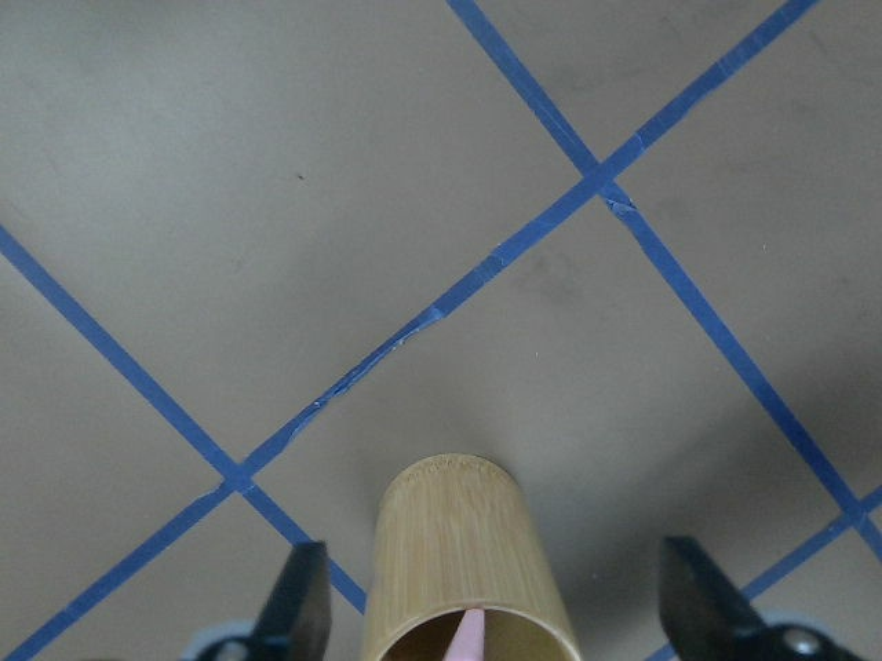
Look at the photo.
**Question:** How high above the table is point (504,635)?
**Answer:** 5.9 cm.

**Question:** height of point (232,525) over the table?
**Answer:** 0.0 cm.

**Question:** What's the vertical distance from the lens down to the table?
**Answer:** 31.5 cm.

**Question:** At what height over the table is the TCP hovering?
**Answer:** 17.0 cm.

